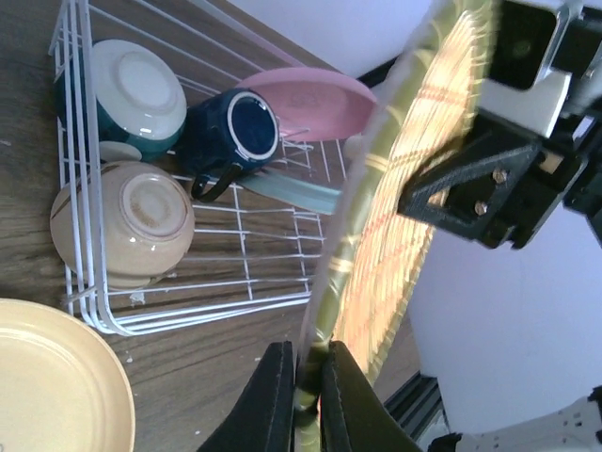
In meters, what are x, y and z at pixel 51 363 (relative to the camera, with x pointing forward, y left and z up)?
(0.272, 0.190, -0.100)

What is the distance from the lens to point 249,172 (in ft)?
1.294

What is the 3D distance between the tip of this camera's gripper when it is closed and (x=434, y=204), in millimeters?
126

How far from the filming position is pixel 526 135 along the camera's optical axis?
0.195 metres

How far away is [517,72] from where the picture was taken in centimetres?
19.4

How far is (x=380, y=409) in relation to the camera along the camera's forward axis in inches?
2.34

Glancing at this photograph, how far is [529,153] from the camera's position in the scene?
18.9cm

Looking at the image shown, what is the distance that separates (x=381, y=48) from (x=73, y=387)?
83.3 centimetres

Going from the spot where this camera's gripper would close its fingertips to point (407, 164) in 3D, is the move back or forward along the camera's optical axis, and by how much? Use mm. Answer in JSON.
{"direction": "forward", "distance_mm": 69}

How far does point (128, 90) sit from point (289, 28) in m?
0.480

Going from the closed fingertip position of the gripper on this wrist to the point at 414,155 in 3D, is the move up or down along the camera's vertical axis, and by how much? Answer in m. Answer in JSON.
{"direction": "up", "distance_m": 0.068}

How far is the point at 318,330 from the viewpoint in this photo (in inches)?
3.13

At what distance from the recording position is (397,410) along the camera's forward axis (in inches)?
26.66

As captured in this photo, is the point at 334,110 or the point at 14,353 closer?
the point at 14,353

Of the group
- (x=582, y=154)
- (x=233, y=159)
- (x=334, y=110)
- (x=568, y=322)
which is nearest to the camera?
(x=582, y=154)

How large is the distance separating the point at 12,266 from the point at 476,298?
2.592ft

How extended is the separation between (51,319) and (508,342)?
31.29 inches

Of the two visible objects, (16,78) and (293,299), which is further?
(293,299)

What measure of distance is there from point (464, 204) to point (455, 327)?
68.8 centimetres

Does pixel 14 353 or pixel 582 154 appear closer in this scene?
pixel 582 154

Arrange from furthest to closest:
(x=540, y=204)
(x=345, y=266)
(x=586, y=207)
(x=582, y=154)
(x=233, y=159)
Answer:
(x=233, y=159) → (x=586, y=207) → (x=540, y=204) → (x=582, y=154) → (x=345, y=266)

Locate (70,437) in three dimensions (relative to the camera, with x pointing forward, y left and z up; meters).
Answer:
(0.275, 0.177, -0.157)

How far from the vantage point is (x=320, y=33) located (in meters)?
0.728

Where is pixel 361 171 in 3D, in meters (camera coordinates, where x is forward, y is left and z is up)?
(0.080, -0.012, 0.012)

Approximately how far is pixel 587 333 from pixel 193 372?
0.706 metres

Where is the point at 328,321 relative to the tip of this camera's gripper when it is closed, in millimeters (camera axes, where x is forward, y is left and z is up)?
(-16, -5, 15)

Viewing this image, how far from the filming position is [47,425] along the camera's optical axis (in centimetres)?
26.6
